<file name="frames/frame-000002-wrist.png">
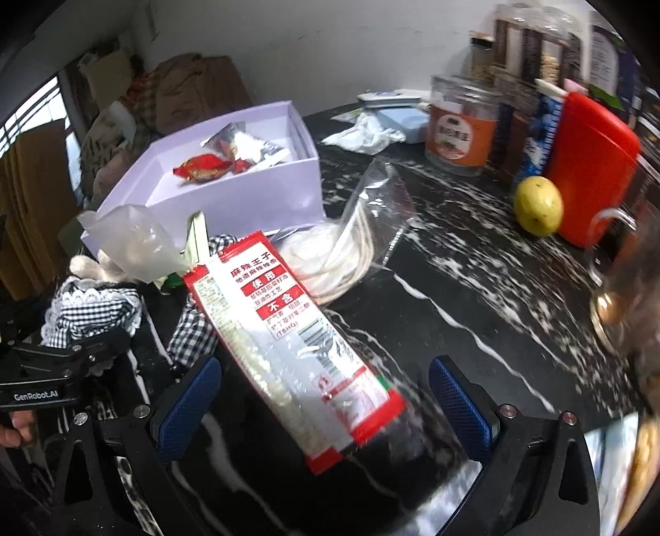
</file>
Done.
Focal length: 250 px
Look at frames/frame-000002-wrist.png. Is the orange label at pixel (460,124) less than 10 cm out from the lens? No.
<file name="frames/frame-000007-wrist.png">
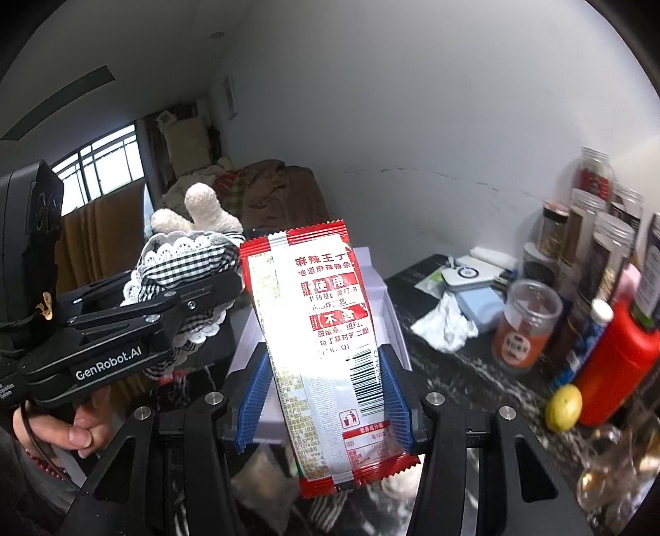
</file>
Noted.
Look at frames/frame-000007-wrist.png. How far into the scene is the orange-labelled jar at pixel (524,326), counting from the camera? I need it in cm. About 24.0 cm.
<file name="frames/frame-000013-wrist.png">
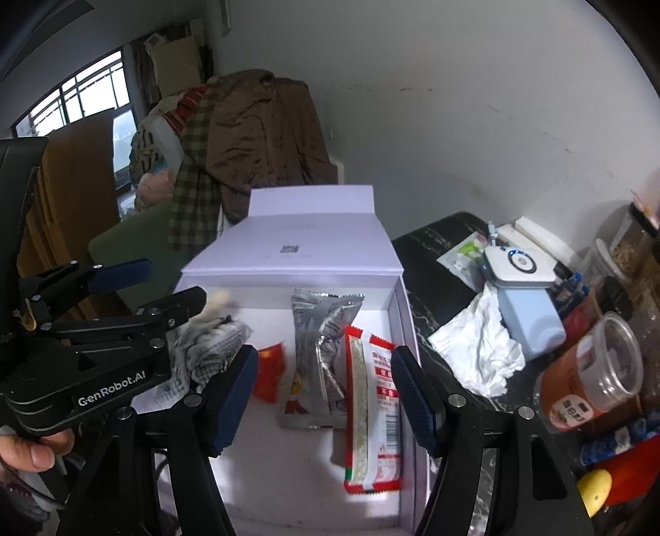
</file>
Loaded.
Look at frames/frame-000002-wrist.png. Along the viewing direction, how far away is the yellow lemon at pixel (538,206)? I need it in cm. About 15.2 cm.
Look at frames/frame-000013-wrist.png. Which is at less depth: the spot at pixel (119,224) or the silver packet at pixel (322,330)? The silver packet at pixel (322,330).
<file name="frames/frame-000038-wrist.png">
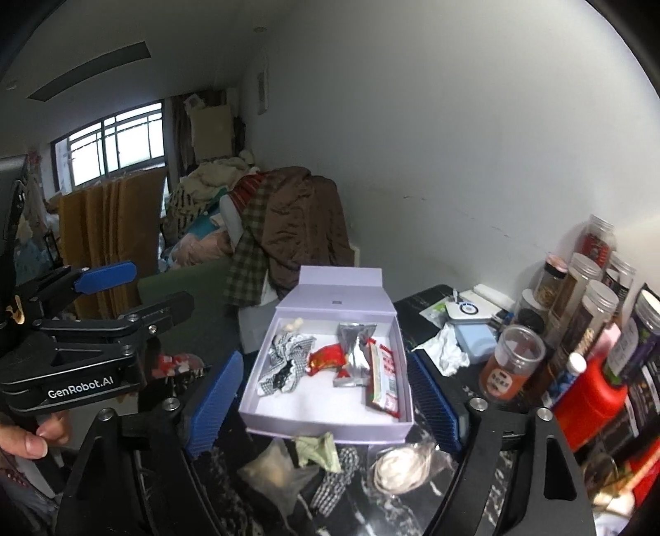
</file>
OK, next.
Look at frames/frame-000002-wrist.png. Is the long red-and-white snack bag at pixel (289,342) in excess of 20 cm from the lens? No.
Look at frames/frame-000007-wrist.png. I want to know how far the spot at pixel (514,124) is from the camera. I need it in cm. About 30.1 cm.
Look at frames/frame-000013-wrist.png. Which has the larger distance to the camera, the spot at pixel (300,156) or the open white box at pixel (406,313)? The spot at pixel (300,156).
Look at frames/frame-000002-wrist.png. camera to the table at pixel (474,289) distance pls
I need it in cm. About 15.4 cm.
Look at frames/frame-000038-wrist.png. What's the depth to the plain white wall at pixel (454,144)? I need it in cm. About 49.8 cm.
